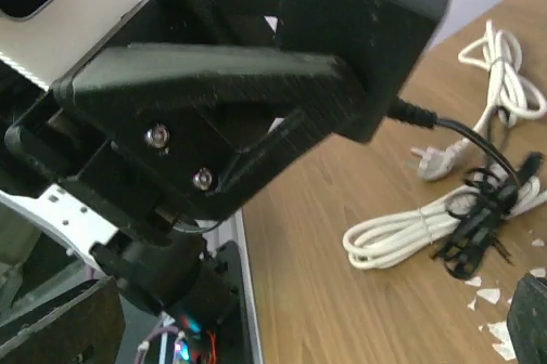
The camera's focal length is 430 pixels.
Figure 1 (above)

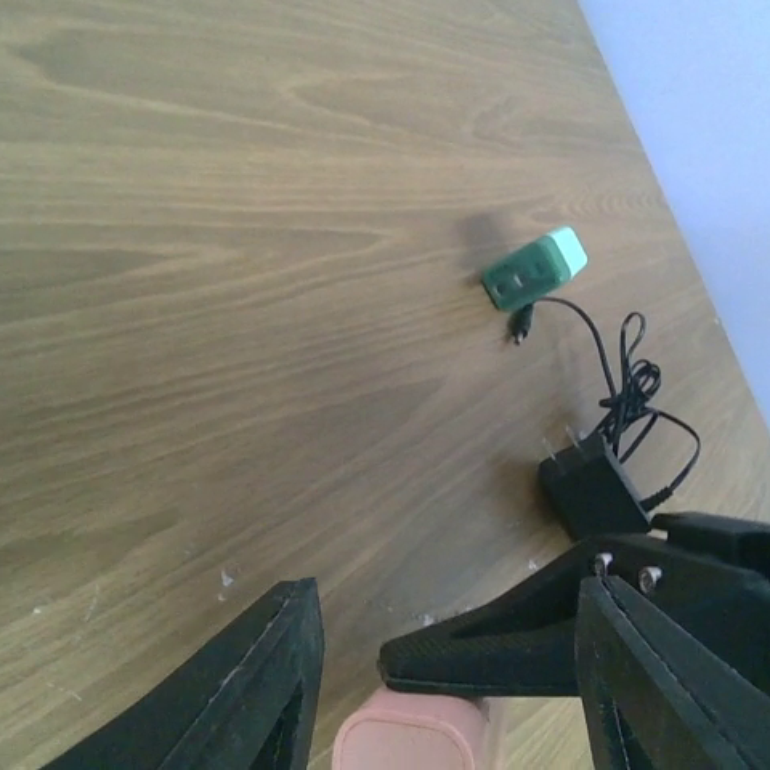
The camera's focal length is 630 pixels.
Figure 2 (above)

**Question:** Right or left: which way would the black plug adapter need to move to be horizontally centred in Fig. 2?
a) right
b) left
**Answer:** b) left

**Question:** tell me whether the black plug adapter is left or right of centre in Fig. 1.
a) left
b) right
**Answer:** b) right

